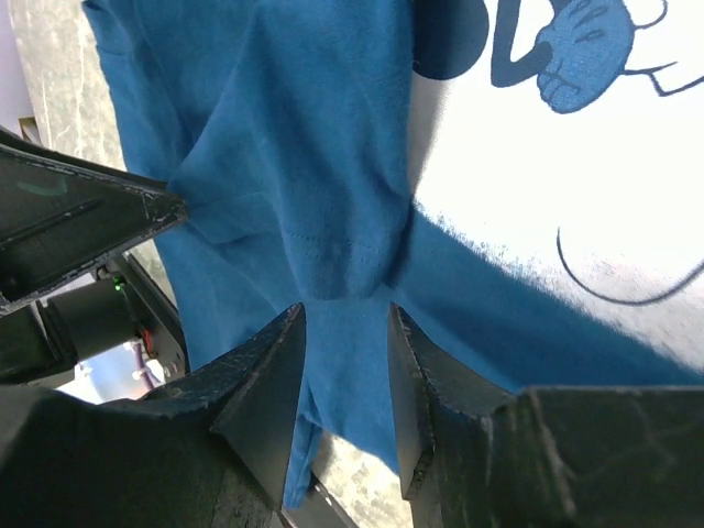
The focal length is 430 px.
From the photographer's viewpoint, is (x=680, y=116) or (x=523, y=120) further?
(x=523, y=120)

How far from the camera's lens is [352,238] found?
15.5cm

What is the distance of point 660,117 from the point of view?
9.2 centimetres

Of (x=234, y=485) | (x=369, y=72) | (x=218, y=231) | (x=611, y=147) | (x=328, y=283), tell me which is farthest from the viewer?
(x=218, y=231)

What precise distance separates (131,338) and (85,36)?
24.5 cm

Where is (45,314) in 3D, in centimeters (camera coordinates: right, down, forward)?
(-25.4, 4.2, 34.4)

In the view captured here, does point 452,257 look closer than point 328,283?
Yes

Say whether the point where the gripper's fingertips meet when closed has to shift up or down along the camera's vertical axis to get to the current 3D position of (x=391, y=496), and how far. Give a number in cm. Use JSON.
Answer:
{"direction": "down", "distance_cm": 10.3}

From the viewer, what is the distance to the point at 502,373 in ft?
0.475

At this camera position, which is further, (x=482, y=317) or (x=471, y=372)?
(x=482, y=317)

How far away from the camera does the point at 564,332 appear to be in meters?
0.124

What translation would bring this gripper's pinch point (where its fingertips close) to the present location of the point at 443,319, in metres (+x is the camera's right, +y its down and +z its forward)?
(0.035, 0.002, 0.005)

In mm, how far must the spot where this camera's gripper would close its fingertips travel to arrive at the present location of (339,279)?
19

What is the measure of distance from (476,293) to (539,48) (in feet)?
0.237

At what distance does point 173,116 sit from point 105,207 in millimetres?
73

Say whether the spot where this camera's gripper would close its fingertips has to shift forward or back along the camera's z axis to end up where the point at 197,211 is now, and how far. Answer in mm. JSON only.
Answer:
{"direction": "forward", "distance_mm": 71}

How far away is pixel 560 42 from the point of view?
0.329ft

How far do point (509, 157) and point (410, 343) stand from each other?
58 mm

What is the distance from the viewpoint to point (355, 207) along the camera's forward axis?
0.489 feet

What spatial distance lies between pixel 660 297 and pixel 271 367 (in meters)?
0.094

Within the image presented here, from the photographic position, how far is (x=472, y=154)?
0.412ft

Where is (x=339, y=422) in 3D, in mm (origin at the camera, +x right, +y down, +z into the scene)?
(-11, 79, 212)

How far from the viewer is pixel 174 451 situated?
1.98 inches

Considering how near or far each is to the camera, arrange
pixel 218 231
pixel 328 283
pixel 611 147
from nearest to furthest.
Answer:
pixel 611 147, pixel 328 283, pixel 218 231

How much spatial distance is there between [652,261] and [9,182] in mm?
219

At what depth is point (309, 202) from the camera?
0.503ft

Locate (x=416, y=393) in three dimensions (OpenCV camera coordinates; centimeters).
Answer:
(1.0, 2.4, 8.0)
